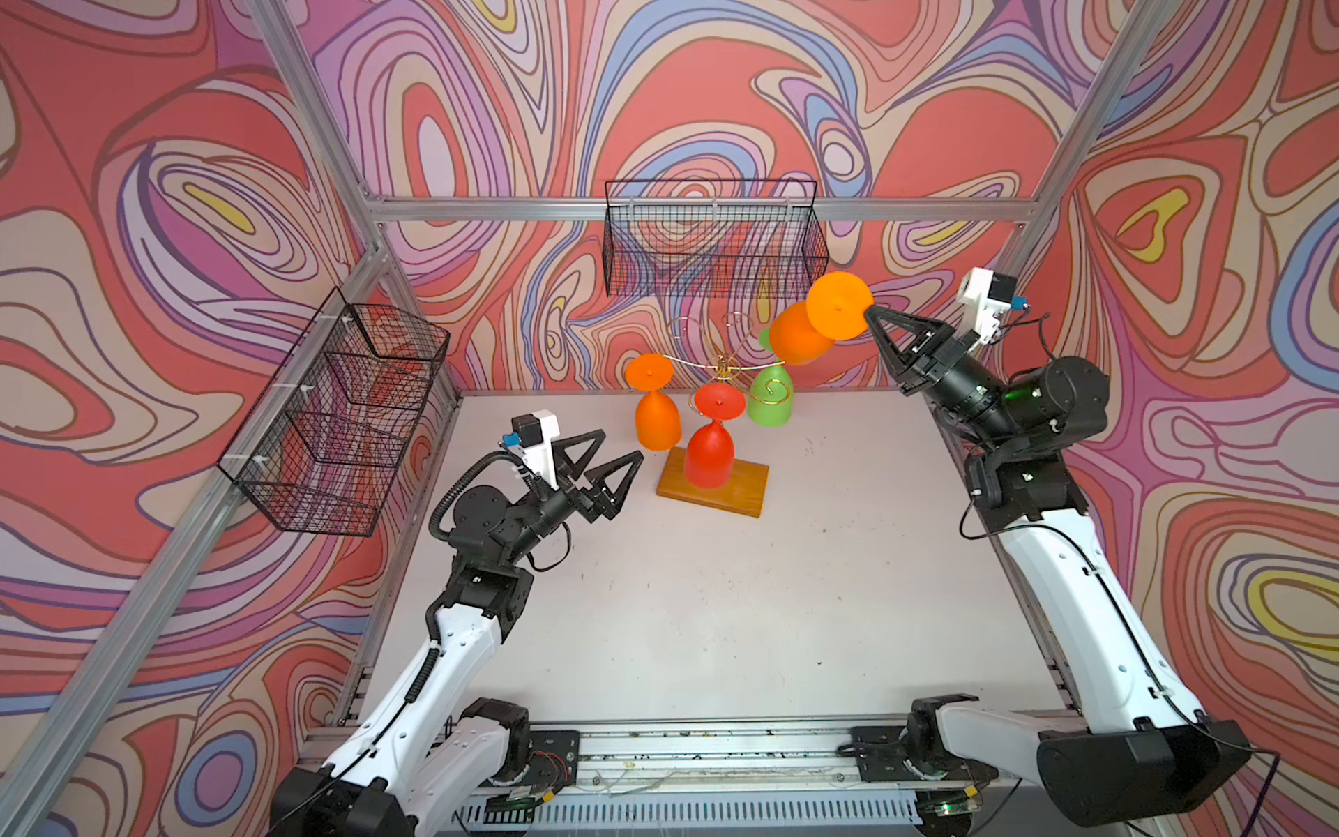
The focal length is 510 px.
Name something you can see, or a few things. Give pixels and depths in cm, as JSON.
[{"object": "wooden rack base", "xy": [745, 491], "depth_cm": 104.3}, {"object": "gold wire glass rack", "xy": [736, 327], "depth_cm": 116.0}, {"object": "red wine glass", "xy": [709, 448], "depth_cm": 79.9}]
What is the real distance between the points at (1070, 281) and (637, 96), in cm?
78.9
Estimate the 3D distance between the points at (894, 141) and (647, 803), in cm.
110.9
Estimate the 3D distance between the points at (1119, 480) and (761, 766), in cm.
68.2
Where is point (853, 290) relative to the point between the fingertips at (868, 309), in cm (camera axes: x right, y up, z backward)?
-1.7, 2.0, 0.2
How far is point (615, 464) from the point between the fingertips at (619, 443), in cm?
6.7
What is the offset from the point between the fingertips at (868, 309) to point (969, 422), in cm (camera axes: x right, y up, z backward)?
9.3, -12.6, 3.1
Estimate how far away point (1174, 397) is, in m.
0.688
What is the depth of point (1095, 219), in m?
0.829
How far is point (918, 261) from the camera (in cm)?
104.1
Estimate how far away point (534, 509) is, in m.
0.612
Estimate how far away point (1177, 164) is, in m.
0.686
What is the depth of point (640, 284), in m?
1.070
